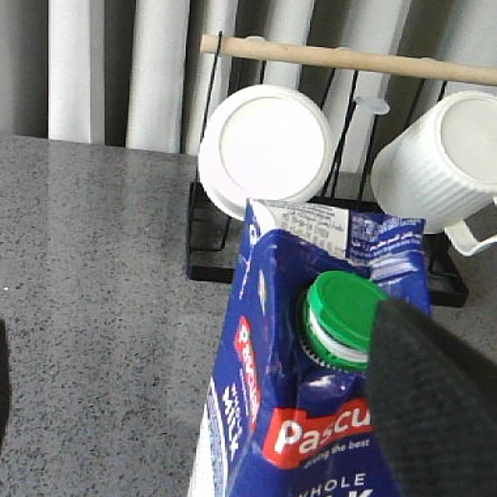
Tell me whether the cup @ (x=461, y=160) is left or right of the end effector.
right
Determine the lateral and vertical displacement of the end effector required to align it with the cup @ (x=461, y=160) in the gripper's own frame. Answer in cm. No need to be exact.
17 cm right, 6 cm down
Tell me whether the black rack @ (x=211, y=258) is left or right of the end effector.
right
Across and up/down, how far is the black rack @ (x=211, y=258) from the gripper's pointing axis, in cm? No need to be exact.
1 cm right, 16 cm down
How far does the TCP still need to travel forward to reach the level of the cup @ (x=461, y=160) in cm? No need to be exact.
30 cm
